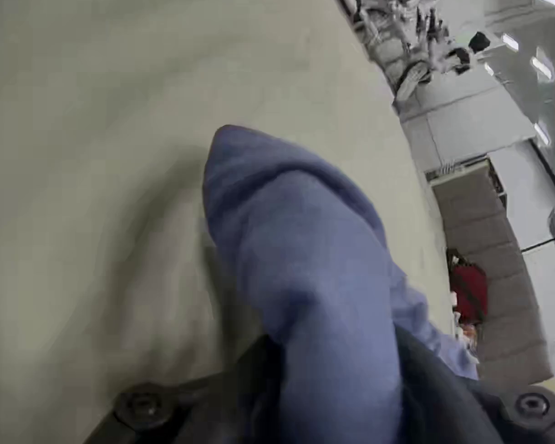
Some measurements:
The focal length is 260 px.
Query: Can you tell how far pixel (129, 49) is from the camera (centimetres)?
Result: 9.1 cm.
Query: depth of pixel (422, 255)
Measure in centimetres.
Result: 50.9 cm.
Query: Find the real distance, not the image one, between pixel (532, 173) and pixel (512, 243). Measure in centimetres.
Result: 695.5 cm.
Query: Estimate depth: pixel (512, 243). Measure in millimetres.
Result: 810 mm.
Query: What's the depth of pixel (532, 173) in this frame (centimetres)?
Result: 449.3 cm.
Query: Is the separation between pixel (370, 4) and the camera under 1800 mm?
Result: Nope.
